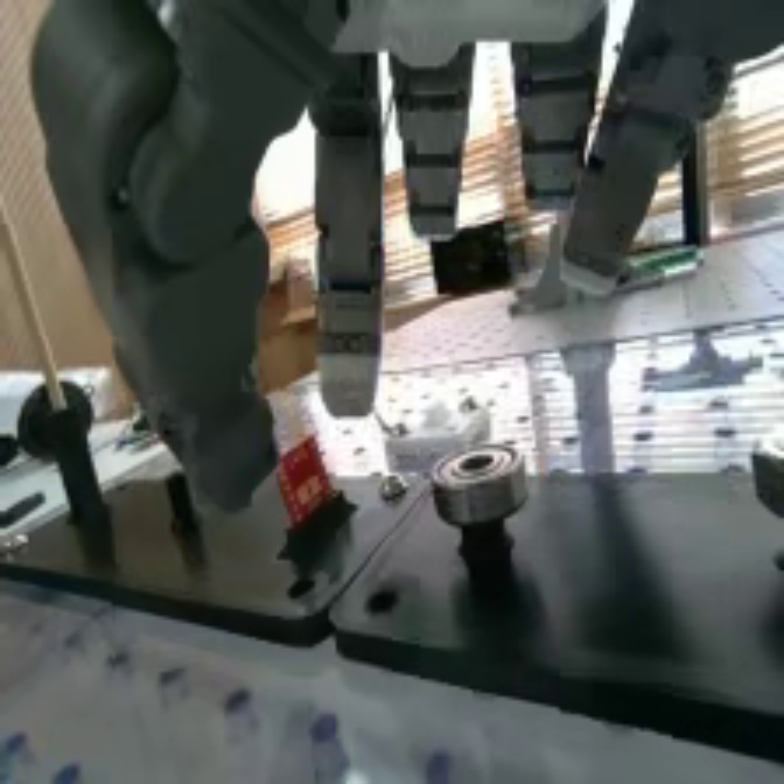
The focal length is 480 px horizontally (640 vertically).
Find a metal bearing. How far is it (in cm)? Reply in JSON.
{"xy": [481, 484], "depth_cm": 11.2}
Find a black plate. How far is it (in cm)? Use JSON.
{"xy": [656, 603], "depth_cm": 9.2}
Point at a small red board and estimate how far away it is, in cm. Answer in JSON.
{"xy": [302, 477], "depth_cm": 15.2}
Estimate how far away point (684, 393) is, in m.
0.198
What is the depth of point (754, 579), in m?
0.091
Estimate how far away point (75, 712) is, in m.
0.118
